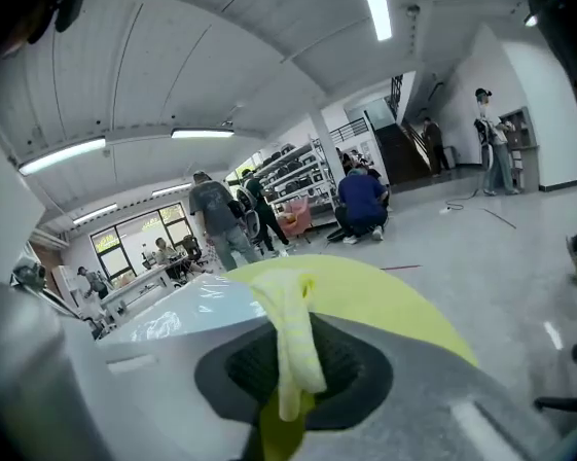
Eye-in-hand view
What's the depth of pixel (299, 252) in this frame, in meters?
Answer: 2.57
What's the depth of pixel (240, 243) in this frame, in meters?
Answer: 1.95
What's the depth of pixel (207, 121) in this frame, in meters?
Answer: 2.42
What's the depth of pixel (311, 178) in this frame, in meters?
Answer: 3.22
